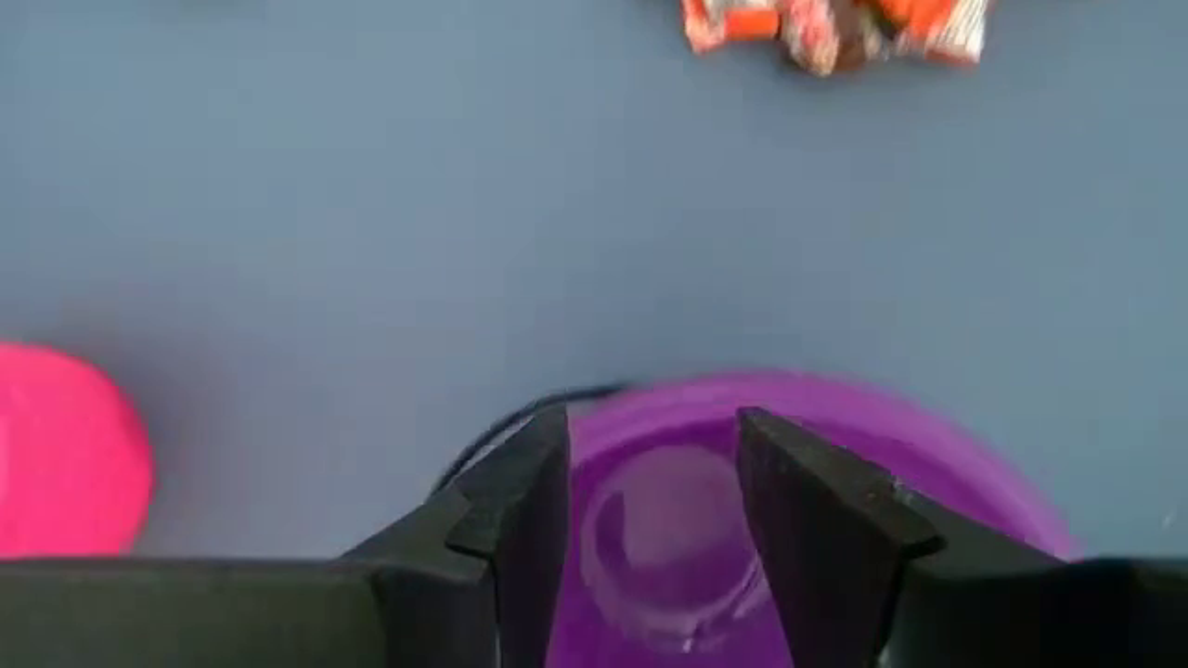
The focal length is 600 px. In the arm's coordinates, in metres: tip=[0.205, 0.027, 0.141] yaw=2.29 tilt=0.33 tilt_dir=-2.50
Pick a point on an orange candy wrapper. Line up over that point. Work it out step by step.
Orange candy wrapper: pixel (836, 34)
Spot straight below the gripper: (615, 377)
Offset right in the picture ~ 0.086 m
Offset up in the picture ~ 0.135 m
Picture right, in the arm's axes = (cos(yaw), sin(yaw)) = (cos(2.29), sin(2.29)) = (-0.659, 0.752)
Picture up, in the arm's axes = (-sin(yaw), cos(yaw)) = (-0.752, -0.659)
Move = offset right * picture right + offset up * picture up = 0.086 * (-0.659, 0.752) + 0.135 * (-0.752, -0.659) = (-0.158, -0.024) m
Target = tip + move = (0.205, 0.027) + (-0.158, -0.024) = (0.047, 0.003) m
Distance to move = sqrt((-0.158)**2 + (-0.024)**2) = 0.160 m
Lined up before the move (within 0.02 m)? 0.160 >= 0.02, so no
